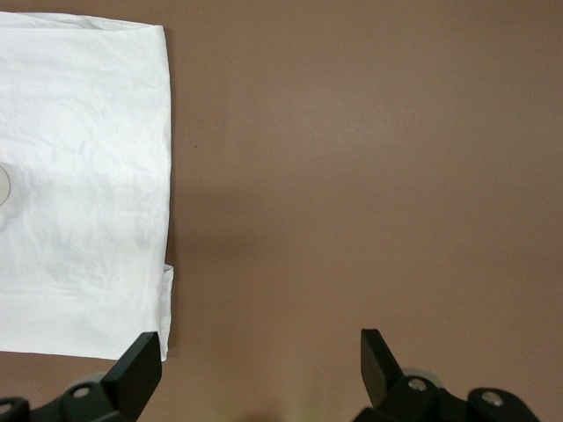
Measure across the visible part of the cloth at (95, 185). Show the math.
True span ~ 27.6 cm
Edge pixels: (10, 185), (169, 185)
Span in pixels = 169 - 10 = 159 px
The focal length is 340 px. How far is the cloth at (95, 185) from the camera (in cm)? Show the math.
Depth = focal length * true span / span in pixels = 340 * 27.6 / 159 = 59.0 cm
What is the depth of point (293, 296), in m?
0.653
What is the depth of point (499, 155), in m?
0.611
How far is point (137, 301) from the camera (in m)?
0.627
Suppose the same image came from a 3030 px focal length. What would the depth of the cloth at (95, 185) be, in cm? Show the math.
Depth = focal length * true span / span in pixels = 3030 * 27.6 / 159 = 526.0 cm
